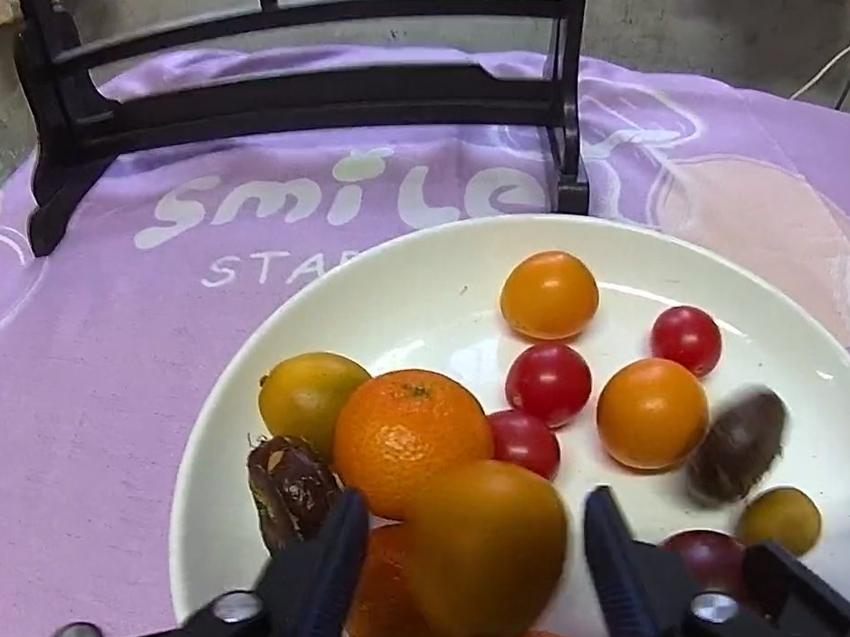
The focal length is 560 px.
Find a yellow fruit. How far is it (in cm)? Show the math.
Location: (490, 527)
Edges: (408, 553), (565, 553)
Size in pixels = 565 - 408 = 157 px
True size ≈ 3.4 cm
Distance = focal length × true size / size in pixels = 560 × 3.4 / 157 = 12.1 cm
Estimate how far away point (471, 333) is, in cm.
22.8
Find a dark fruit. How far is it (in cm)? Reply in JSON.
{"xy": [741, 445], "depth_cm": 15.9}
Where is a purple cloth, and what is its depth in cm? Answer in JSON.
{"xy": [37, 437], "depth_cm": 19.3}
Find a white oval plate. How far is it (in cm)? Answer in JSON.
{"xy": [415, 302], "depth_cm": 22.7}
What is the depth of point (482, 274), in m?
0.237
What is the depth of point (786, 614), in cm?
9.3
